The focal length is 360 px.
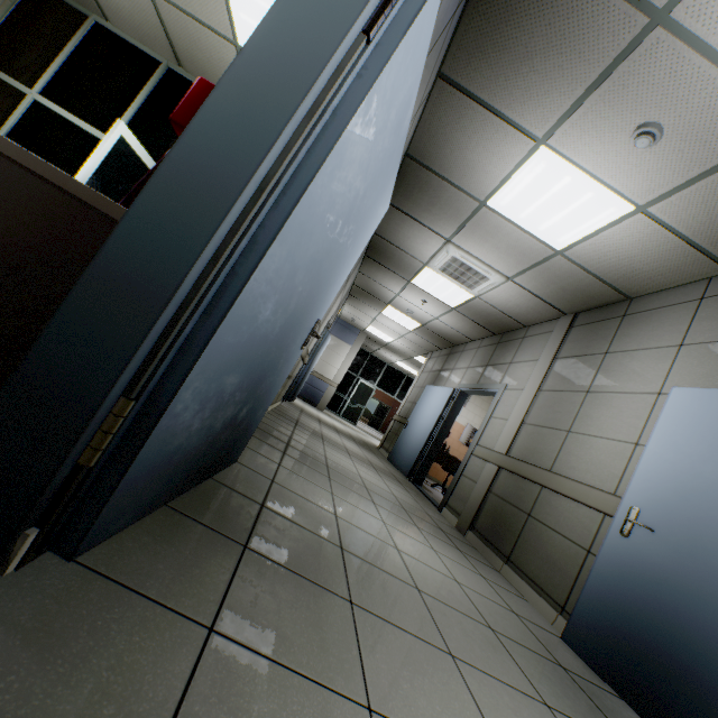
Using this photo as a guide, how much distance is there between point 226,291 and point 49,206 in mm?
621

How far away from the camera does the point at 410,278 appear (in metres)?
6.71

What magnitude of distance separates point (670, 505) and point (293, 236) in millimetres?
2880

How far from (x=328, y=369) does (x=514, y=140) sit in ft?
34.9

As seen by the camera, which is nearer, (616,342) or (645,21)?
(645,21)

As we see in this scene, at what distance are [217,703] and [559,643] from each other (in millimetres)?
2707

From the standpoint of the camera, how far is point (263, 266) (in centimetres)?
103

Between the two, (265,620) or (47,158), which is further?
(47,158)

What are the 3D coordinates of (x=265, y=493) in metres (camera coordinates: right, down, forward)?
(-0.56, 0.81, 2.16)

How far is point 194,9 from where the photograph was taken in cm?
352

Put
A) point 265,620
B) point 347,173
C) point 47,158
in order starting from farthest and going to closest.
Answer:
1. point 47,158
2. point 347,173
3. point 265,620

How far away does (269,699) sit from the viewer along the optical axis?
87 centimetres

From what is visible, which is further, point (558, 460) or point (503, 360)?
point (503, 360)

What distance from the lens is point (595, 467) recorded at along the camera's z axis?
10.8ft

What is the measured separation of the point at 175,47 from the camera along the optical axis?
4191 mm

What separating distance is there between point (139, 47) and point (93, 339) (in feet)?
18.6

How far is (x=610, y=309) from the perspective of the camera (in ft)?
14.0

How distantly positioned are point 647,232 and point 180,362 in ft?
12.7

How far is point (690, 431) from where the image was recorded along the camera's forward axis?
8.11 ft

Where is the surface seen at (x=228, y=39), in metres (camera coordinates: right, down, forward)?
(-1.34, -3.26, 3.67)

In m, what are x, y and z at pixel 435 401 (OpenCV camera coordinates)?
(1.65, 0.91, 7.73)

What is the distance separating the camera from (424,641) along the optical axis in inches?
60.2

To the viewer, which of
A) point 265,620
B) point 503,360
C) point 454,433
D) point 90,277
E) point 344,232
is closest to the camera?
point 90,277
